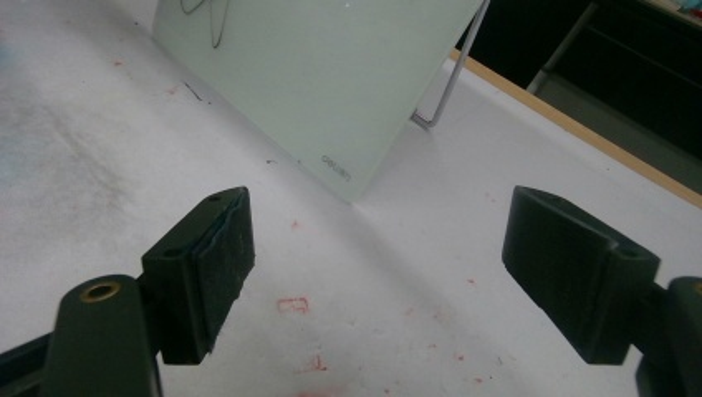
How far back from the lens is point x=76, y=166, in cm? 17.8 cm
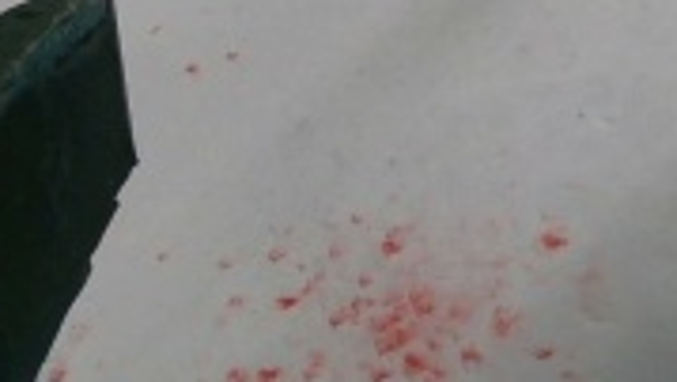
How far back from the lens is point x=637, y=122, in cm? 15.7 cm
